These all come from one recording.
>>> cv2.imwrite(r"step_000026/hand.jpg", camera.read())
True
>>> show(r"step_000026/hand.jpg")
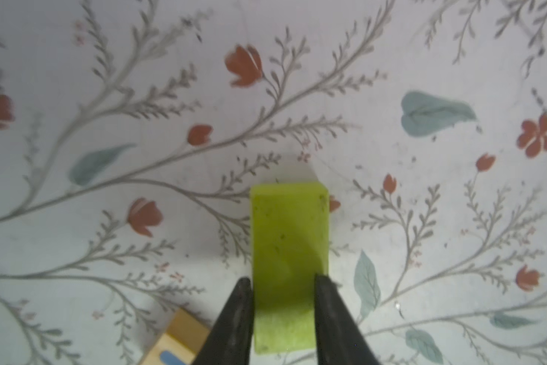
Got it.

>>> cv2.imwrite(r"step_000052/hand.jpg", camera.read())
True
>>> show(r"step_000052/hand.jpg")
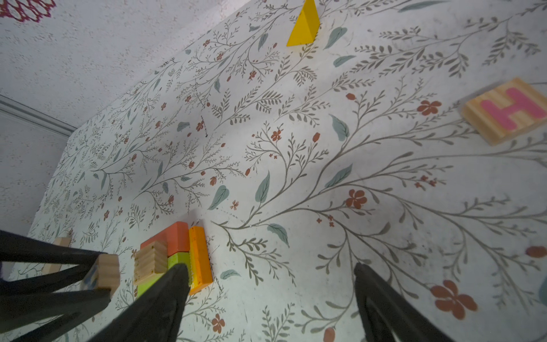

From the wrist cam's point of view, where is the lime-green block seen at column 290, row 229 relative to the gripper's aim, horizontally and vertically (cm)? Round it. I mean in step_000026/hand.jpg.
right 0 centimetres, then up 2 centimetres
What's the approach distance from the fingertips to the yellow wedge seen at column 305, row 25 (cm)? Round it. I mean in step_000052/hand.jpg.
21 centimetres
